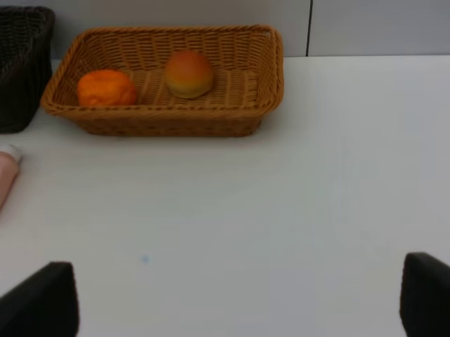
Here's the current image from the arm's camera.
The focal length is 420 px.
Operator: Estimate, in the real 3D scene, the distance from the tan basket at (244, 54) to the pink bottle at (10, 154). I need it in centimeters. Leave out the unit.
Robot: 34.0
Operator: What does the tan basket at (244, 54) measure lengthwise (centimeters)? Leave out the unit.
Robot: 28.9
